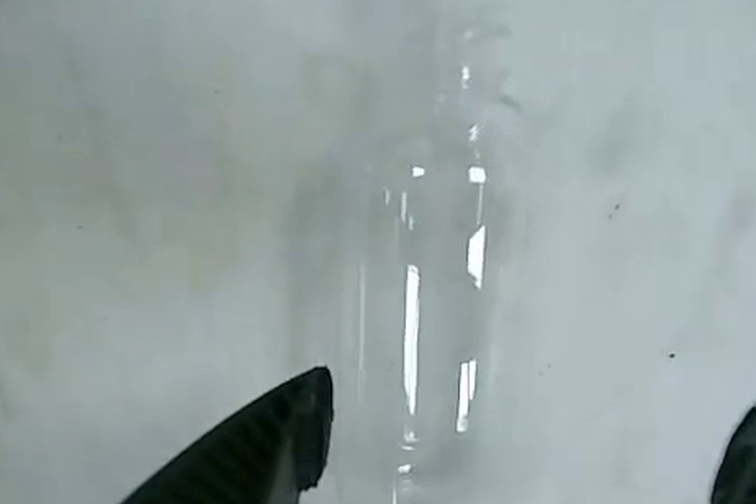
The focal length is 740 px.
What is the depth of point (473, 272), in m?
0.176
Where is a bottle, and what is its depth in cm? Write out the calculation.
Location: (421, 496)
Edge pixels: (344, 309), (491, 307)
Apparent span = sqrt((491 - 344)^2 + (309 - 307)^2) = 147 px
Real span ≈ 3.6 cm
Depth = focal length * real span / apparent span = 740 * 3.6 / 147 = 18.1 cm
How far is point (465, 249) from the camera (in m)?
0.174
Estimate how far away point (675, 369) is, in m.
0.181
